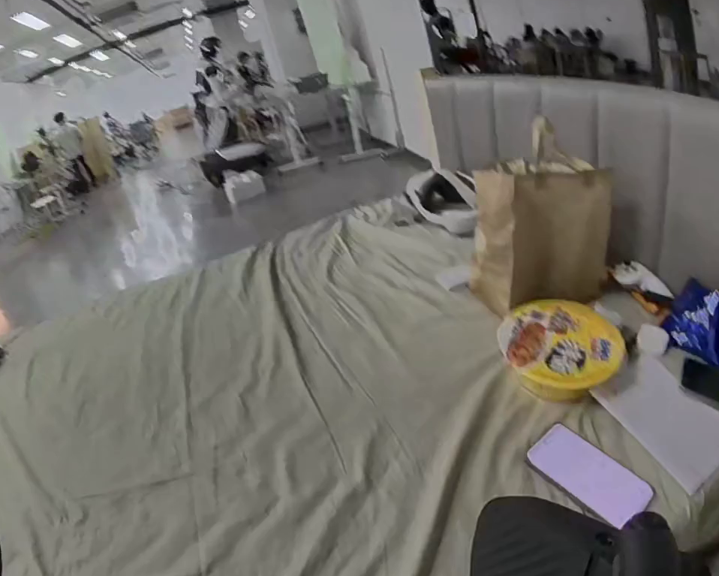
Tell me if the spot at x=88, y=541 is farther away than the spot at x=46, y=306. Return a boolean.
False
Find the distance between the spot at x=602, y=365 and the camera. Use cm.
53.1
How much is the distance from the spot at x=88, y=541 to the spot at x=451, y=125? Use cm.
126.2
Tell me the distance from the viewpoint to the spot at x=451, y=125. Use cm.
117.4
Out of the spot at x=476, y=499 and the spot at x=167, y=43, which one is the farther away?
spot at x=167, y=43
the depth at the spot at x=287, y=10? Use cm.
513.2
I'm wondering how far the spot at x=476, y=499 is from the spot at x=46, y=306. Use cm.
306.8
